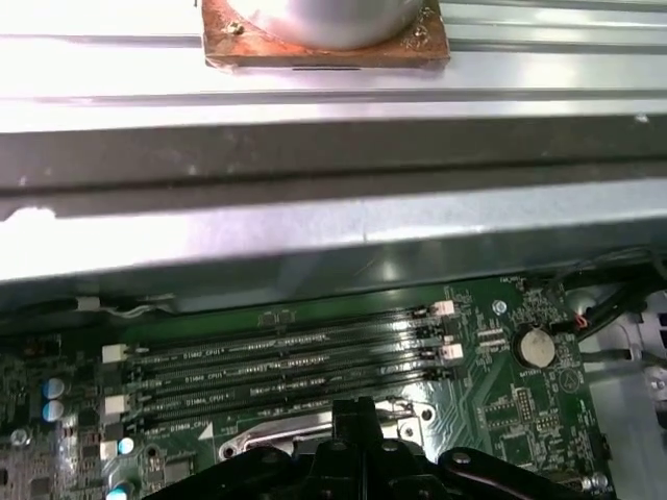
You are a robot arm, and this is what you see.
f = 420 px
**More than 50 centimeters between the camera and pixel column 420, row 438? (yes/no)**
No.

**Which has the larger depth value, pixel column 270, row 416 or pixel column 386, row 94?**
pixel column 386, row 94

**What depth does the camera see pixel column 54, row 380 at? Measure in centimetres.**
16.9

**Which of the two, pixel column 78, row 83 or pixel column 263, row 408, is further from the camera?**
pixel column 78, row 83

